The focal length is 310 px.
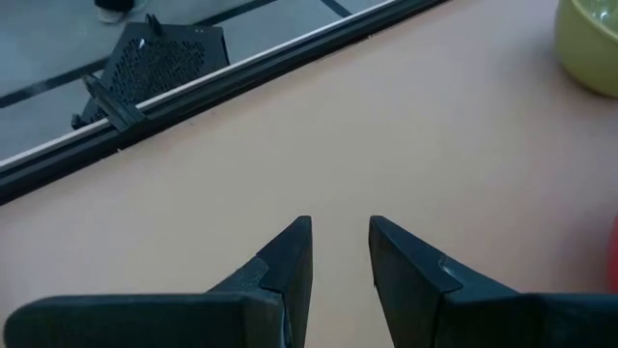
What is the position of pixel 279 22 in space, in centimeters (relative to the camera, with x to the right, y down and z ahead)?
(-16.4, -78.7, 158.4)

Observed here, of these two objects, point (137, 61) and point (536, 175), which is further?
point (137, 61)

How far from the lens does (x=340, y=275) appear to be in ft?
0.786

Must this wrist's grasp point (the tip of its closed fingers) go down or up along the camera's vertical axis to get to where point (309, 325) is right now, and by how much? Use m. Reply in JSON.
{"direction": "down", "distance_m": 0.085}

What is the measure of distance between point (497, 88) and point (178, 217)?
368mm

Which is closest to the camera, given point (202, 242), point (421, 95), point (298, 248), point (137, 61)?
point (298, 248)

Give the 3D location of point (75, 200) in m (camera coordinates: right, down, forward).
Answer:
(-0.197, 0.019, 0.259)

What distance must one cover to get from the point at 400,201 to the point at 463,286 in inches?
8.68

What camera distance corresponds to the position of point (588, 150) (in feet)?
1.051

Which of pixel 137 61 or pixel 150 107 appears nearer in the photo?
pixel 150 107

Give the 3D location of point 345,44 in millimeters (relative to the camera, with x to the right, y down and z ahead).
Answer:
(41, -161, 379)

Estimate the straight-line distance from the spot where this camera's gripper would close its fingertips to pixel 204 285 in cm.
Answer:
16.2

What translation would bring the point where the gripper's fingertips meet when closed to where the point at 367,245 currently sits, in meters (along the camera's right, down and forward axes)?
(0.035, 0.036, 0.144)

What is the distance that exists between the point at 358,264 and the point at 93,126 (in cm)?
26.3

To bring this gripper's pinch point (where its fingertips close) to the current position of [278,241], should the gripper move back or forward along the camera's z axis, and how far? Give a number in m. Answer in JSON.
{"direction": "back", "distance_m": 0.023}

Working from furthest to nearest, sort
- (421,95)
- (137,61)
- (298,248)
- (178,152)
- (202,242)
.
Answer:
(137,61), (421,95), (178,152), (202,242), (298,248)

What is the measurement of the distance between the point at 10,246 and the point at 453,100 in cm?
42.6

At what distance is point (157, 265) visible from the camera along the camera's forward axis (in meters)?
0.236

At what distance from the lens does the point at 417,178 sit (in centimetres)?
29.0

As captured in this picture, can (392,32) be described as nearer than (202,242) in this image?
No

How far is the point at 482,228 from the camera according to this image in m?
0.267

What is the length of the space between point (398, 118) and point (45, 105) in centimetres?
154.0

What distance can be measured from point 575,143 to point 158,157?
0.419 meters

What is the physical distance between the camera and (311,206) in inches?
10.57

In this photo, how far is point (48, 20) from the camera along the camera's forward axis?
152.5 centimetres

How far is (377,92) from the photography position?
34.4 cm

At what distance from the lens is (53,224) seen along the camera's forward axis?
0.247 metres
